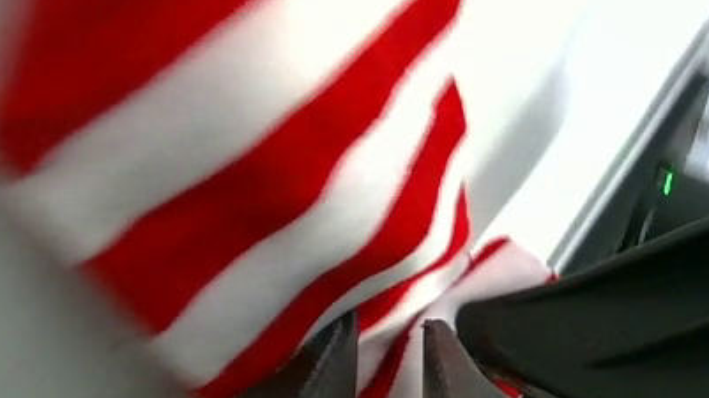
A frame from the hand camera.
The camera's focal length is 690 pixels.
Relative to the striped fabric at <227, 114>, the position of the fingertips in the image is lower.
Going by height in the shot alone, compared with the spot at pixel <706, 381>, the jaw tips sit higher.
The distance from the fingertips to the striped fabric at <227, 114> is 7.1 cm.
